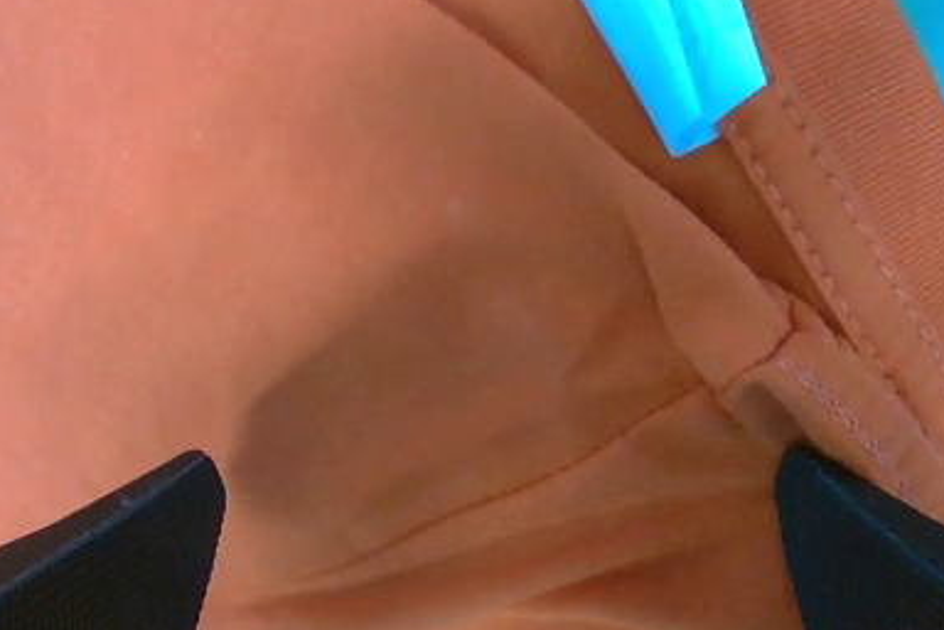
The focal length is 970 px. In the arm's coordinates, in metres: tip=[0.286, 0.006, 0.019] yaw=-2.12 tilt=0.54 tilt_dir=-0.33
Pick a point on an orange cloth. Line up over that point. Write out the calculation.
Orange cloth: pixel (190, 109)
Where the gripper would land: (500, 456)
Error right in the picture ≈ -0.044 m
Error up in the picture ≈ 0.055 m
Picture right, in the arm's axes = (cos(yaw), sin(yaw)) = (cos(-2.12), sin(-2.12)) = (-0.522, -0.853)
Picture up, in the arm's axes = (-sin(yaw), cos(yaw)) = (0.853, -0.522)
Move = error right · picture right + error up · picture up = -0.044 · (-0.522, -0.853) + 0.055 · (0.853, -0.522) = (0.070, 0.009) m
New position = tip + move = (0.286, 0.006) + (0.070, 0.009) = (0.356, 0.015) m
Distance to move = √(0.070² + 0.009²) = 0.071 m
Lined up before moving (within 0.02 m)? 0.071 ≥ 0.02, so no
